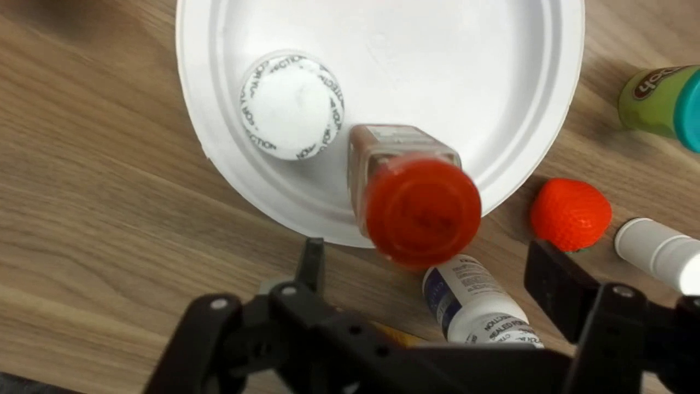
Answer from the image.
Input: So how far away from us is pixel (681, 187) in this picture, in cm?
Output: That's 27.9 centimetres.
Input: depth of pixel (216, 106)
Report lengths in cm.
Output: Roughly 21.3 centimetres.
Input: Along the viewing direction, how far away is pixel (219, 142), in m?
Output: I'd estimate 0.218 metres.
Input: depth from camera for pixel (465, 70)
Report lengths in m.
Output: Estimated at 0.238 metres.
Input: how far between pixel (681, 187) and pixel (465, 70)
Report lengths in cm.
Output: About 18.0 centimetres apart.
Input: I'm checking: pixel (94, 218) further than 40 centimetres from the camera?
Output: No.
